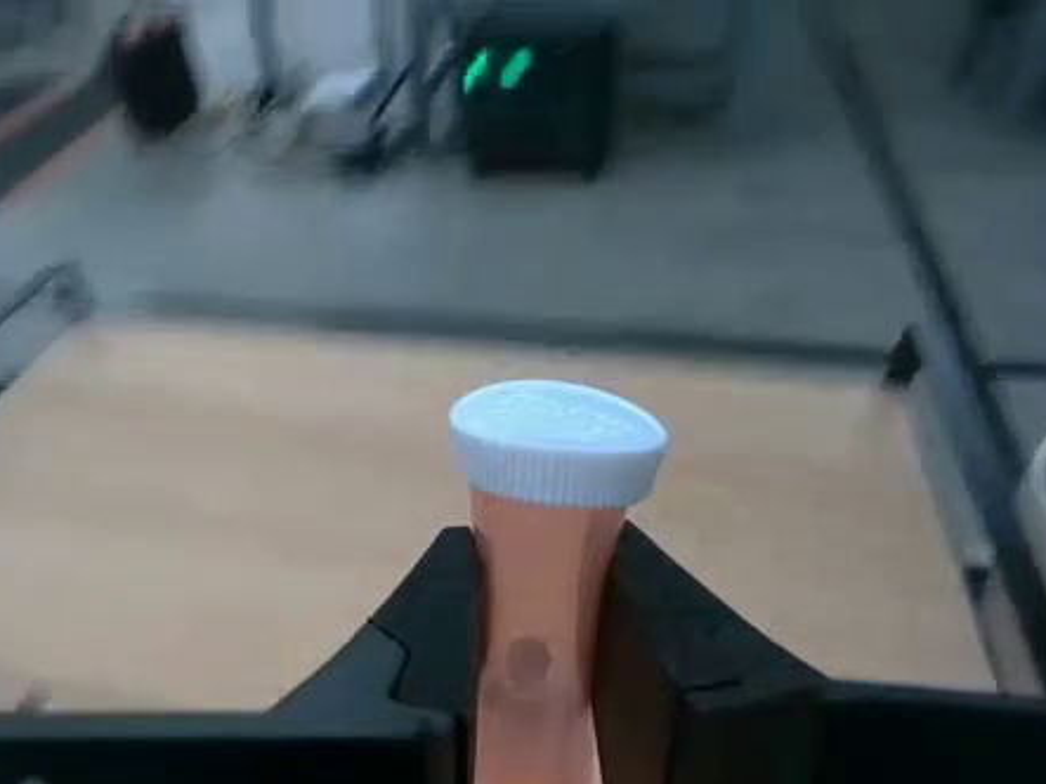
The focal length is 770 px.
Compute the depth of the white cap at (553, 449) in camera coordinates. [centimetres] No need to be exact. Its depth is about 9 cm.
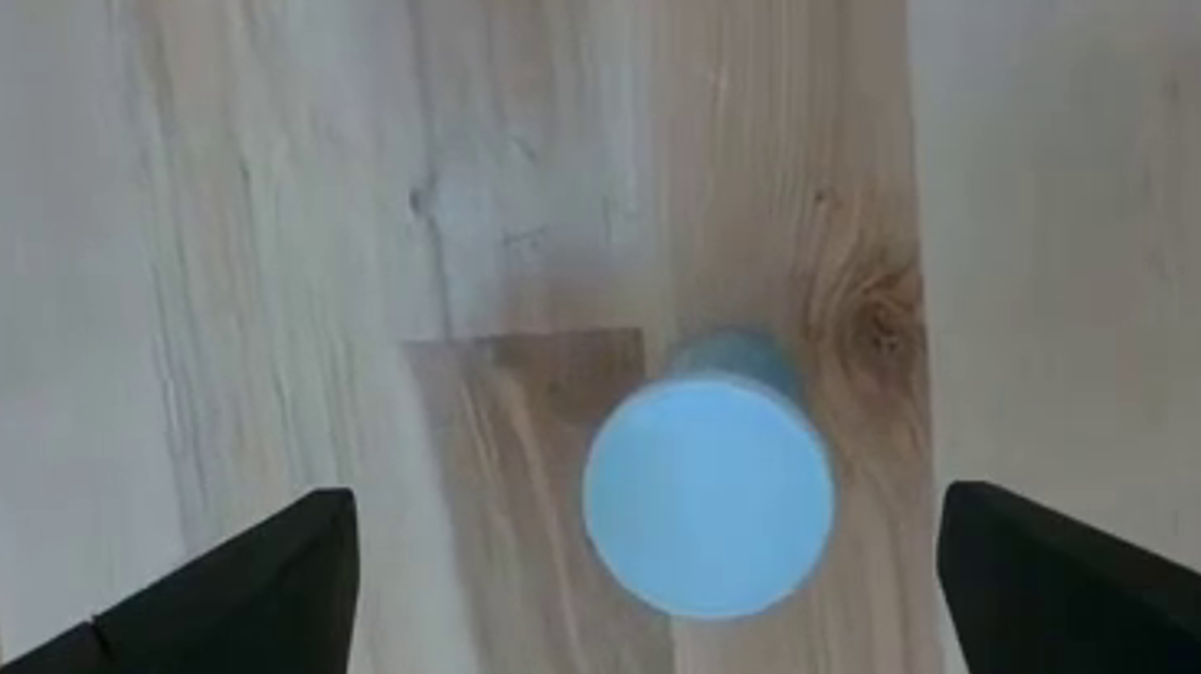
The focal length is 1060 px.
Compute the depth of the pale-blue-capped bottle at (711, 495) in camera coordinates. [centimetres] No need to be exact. Its depth is about 11 cm.
